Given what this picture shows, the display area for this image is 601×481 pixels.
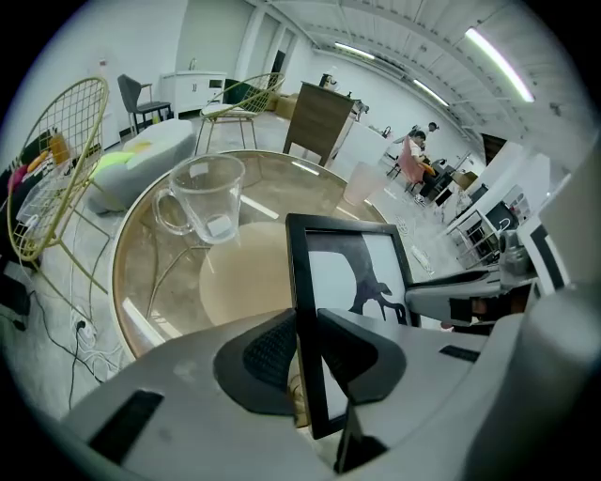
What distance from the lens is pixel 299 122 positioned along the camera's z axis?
3.373ft

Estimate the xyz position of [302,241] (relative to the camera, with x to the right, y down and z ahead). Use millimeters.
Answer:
(0, 1, 130)

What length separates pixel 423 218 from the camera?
1.826m

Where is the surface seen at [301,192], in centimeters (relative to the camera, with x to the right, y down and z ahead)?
(-0.5, -15.7, 43.9)

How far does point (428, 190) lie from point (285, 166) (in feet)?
9.533

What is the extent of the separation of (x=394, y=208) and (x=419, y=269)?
848 millimetres

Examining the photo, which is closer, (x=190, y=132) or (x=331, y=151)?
(x=190, y=132)

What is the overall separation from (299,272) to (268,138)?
204.2 cm

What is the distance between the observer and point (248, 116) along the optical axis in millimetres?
570

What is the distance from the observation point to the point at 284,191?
433 mm

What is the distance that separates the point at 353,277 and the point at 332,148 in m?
1.360

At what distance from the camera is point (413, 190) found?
2481 millimetres

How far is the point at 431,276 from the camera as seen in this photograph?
3.406 ft

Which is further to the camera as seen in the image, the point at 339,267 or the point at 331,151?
the point at 331,151

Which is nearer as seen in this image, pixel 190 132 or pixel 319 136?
pixel 190 132

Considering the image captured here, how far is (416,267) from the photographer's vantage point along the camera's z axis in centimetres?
102.3

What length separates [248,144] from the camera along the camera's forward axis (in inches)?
52.09
